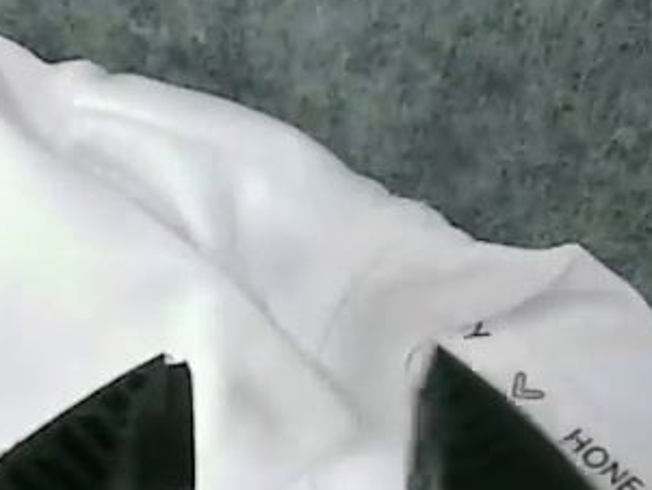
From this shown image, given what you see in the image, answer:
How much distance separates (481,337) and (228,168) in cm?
4.6

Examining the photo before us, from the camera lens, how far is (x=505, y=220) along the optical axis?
15.0cm

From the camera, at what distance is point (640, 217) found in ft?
0.501

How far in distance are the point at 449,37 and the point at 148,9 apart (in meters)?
0.044

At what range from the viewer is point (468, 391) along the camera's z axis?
128mm

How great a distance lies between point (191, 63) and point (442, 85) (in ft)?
0.120

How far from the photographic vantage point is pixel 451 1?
0.470 feet

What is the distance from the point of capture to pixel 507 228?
0.492ft

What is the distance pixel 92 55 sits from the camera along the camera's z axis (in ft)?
0.462

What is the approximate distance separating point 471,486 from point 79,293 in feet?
0.203

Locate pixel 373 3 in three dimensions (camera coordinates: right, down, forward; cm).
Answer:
(0.7, -3.5, 14.3)

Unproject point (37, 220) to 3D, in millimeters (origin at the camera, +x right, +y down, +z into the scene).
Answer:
(-42, -4, 140)

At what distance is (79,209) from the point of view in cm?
14.0

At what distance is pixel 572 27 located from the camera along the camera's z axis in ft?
0.482

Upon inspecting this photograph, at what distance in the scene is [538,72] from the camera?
14.7 centimetres

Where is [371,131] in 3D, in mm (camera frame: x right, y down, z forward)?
(7, -17, 145)

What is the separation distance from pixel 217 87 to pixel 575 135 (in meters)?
0.053

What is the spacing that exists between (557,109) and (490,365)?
0.130ft
